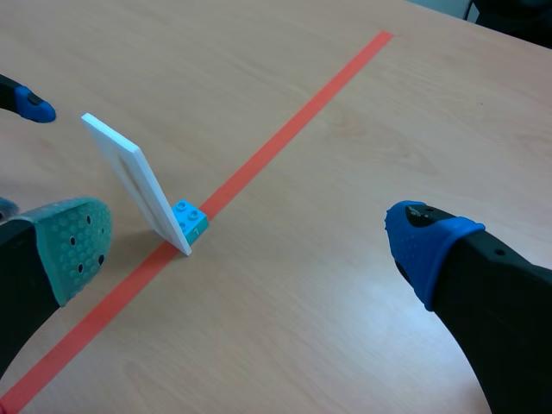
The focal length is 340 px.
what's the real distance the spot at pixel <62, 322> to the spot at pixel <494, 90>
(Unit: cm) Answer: About 55.0 cm.
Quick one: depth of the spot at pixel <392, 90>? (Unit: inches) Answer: About 17.1 in.
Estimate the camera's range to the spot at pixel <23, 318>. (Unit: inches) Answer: About 3.2 in.
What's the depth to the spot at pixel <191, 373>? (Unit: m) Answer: About 0.270 m.
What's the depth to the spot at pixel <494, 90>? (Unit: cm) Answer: About 43.3 cm.
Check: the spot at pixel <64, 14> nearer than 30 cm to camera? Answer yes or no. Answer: No.
